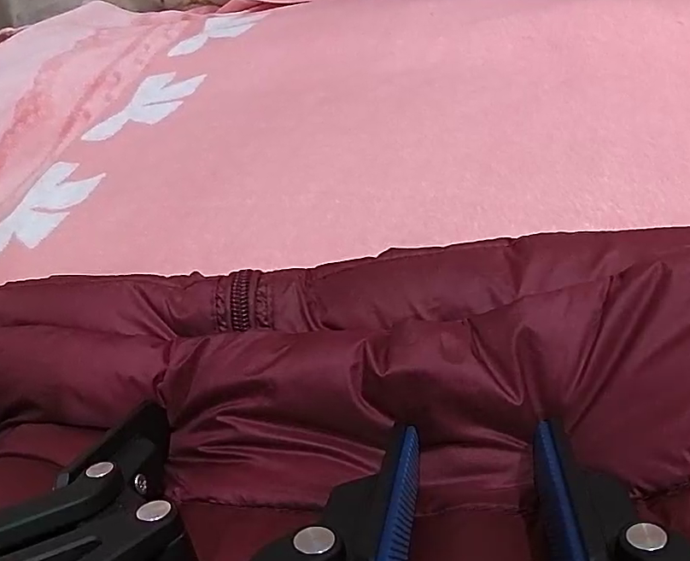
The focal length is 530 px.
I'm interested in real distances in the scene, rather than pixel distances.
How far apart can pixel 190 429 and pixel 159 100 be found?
387 millimetres

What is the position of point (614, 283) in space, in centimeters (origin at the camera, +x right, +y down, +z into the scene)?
(6.4, 0.0, 11.4)

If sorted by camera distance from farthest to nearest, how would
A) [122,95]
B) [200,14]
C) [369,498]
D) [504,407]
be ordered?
[200,14]
[122,95]
[504,407]
[369,498]

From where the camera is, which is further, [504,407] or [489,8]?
[489,8]

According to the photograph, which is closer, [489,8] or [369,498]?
[369,498]

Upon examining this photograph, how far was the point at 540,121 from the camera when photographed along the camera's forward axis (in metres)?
0.265

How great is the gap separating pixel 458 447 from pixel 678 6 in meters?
0.466

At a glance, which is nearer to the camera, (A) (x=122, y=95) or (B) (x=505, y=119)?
(B) (x=505, y=119)

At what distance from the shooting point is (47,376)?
151 millimetres

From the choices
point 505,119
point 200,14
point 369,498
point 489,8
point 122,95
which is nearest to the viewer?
point 369,498

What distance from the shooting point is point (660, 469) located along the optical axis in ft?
0.297

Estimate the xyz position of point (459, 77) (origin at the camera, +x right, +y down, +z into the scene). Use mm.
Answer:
(70, -135, 326)

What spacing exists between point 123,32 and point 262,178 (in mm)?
422

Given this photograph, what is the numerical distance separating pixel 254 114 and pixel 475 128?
16.4 centimetres

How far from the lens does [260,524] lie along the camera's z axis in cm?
11.7

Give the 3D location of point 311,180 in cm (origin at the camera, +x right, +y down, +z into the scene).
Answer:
(-1.9, -5.2, 27.7)

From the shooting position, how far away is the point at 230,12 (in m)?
0.576

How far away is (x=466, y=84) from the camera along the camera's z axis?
1.037ft

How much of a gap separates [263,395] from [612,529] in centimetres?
8.9

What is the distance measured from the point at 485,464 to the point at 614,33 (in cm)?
35.5

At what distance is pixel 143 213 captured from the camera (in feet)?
0.985

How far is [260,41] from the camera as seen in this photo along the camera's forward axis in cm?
47.4

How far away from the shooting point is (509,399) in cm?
11.2
